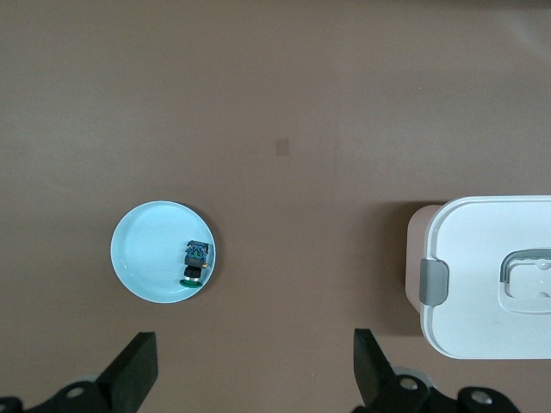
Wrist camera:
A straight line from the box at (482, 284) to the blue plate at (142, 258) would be 549 mm long.
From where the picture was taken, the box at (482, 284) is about 460 mm away.
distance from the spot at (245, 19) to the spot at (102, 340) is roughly 636 mm
